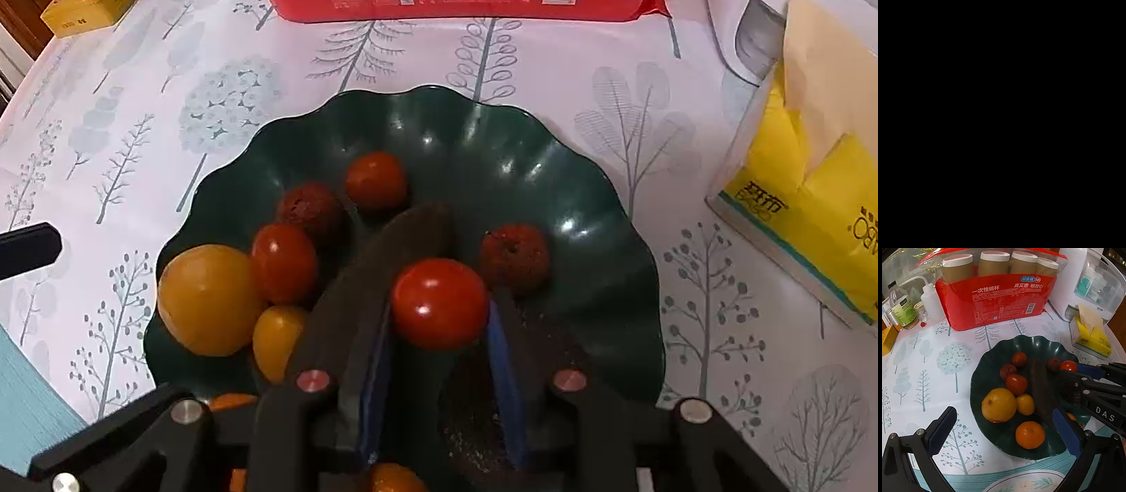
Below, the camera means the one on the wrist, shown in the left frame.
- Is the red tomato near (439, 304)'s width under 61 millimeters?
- Yes
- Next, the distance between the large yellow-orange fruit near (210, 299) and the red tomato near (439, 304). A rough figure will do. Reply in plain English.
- A straight line from the large yellow-orange fruit near (210, 299) to the red tomato near (439, 304) would be 104 millimeters long.
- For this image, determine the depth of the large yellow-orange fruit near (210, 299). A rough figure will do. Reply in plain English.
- From where the picture was taken, the large yellow-orange fruit near (210, 299) is about 152 millimeters away.
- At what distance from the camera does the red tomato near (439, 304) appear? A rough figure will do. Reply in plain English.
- Relative to the camera, the red tomato near (439, 304) sits at a depth of 109 millimeters.
